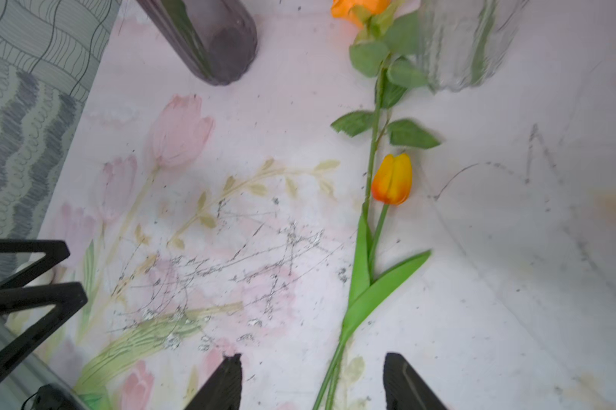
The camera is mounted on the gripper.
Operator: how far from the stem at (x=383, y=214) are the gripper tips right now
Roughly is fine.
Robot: The distance separating the stem at (x=383, y=214) from the fingertips is 17 cm.
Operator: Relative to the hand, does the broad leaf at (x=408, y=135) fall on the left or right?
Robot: Measured against the claw, the broad leaf at (x=408, y=135) lies right.
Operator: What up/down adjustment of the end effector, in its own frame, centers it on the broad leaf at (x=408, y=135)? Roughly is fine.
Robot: Seen from the wrist camera, the broad leaf at (x=408, y=135) sits off the gripper axis vertically, at 5 cm up.
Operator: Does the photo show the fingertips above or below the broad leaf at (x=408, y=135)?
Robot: In the photo, the fingertips are below the broad leaf at (x=408, y=135).
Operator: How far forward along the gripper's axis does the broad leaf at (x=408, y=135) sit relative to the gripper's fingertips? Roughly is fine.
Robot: For the fingertips to be even with the broad leaf at (x=408, y=135), the arm must advance 19 cm.
